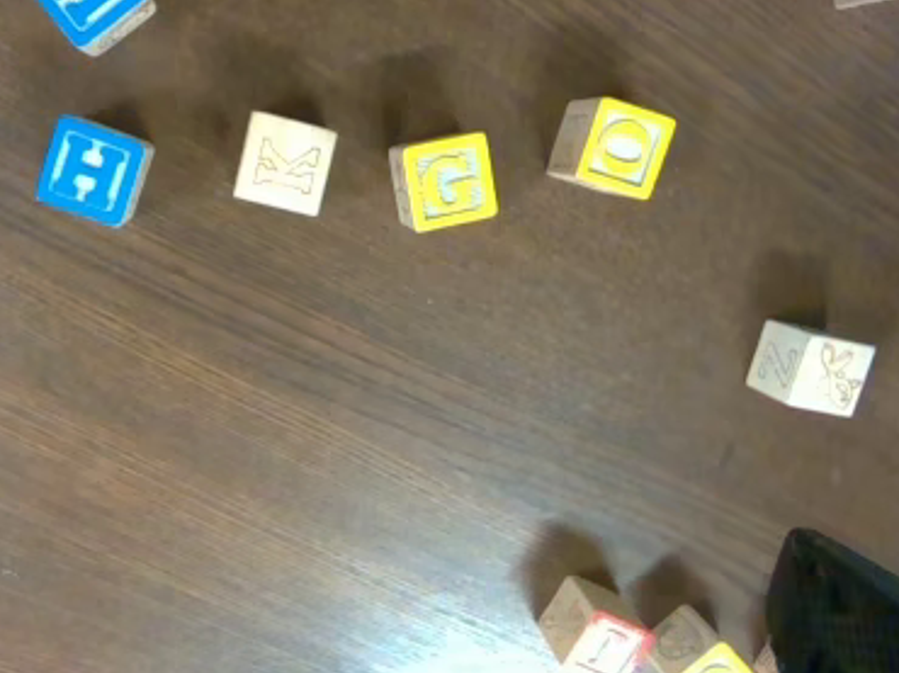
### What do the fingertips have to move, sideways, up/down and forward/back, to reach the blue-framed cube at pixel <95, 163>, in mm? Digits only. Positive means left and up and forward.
+80, +1, +191

